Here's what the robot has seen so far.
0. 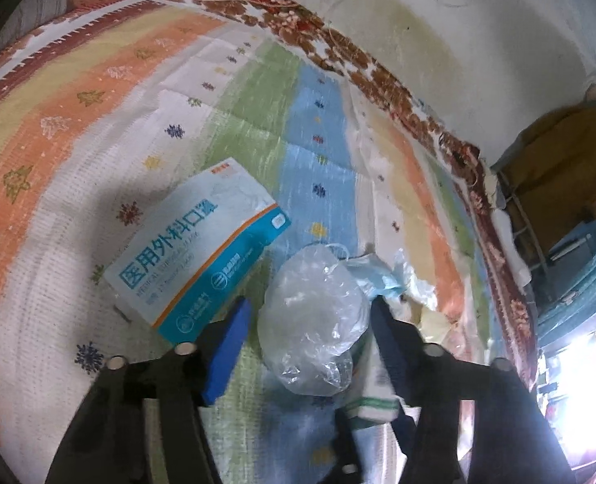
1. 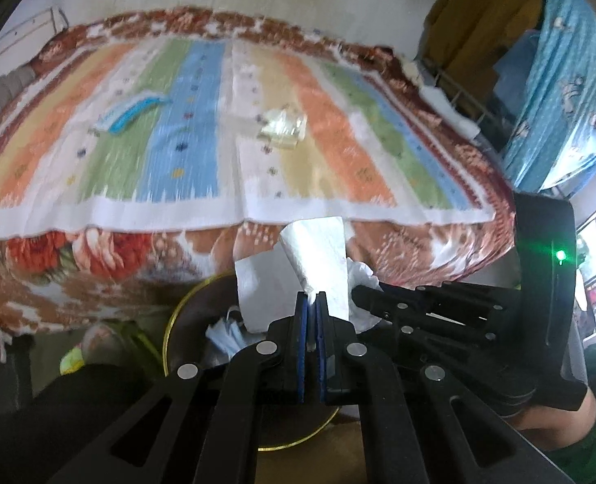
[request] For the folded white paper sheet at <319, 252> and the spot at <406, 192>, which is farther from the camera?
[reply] The spot at <406, 192>.
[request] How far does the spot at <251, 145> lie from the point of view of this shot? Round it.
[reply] Roughly 16 inches.
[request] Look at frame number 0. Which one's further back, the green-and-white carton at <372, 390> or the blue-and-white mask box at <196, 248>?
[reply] The blue-and-white mask box.
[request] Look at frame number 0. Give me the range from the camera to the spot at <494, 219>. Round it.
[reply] Roughly 37 inches.
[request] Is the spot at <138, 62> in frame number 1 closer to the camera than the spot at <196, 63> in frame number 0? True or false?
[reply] False.
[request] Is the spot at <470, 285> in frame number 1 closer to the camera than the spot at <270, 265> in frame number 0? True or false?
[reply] True.
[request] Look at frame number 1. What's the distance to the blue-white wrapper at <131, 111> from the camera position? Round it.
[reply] Roughly 13 inches.
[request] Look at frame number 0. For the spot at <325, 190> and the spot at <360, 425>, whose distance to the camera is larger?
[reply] The spot at <325, 190>.
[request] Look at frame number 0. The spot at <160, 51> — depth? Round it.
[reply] Roughly 11 inches.
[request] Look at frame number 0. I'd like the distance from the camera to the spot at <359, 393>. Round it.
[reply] Roughly 5 inches.
